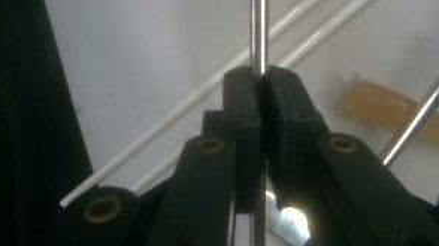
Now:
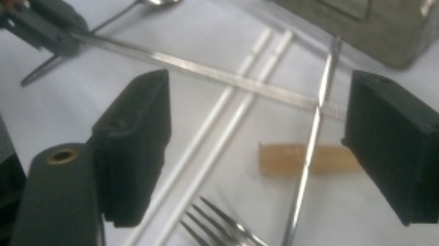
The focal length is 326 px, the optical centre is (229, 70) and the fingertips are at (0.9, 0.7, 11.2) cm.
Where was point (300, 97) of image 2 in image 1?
[420, 29]
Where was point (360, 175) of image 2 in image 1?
out of view
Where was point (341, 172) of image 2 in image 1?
out of view
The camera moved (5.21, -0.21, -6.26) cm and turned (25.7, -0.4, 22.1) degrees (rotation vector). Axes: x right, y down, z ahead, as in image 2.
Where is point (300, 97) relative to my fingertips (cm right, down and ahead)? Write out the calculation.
In image 1: (420, 29)
Lens distortion: small
With the camera's turn undone = (420, 29) rotated by (-25.7, 0.4, -22.1) degrees = (421, 104)
Shift in x = 421 − 300 = 121 px
Pixels from centre = 421 − 229 = 192 px
Depth = (focal length × move right − pixels from centre × move ahead) / shift = (326 × 5.21 − 192 × (-6.26)) / 121 = (1698.46 − (-1201.92)) / 121 = 2900.38 / 121 = 24.0 cm
Right of the camera = (x − centre x) × depth / focal length = (300 − 229) × 24.0 / 326 = 5.2 cm
Down from the camera = (y − centre y) × depth / focal length = (97 − 70) × 24.0 / 326 = 2.0 cm
From the fingertips = (right, down, depth) − fingertips = (5.2, 2.0, 24.0) − (0.9, 0.7, 11.2) = (4.3, 1.3, 12.8) cm
Would closing now pinch that exact spot? no
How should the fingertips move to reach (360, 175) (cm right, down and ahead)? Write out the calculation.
In image 1: out of view, so can't triangulate
Depth ≈ 19.6 cm
Right of the camera = (x − centre x) × depth / focal length = (360 − 229) × 19.6 / 326 = 7.9 cm
Down from the camera = (y − centre y) × depth / focal length = (175 − 70) × 19.6 / 326 = 6.3 cm
From the fingertips = (right, down, depth) − fingertips = (7.9, 6.3, 19.6) − (0.9, 0.7, 11.2) = (7.0, 5.6, 8.4) cm
Would closing now pinch that exact spot? no
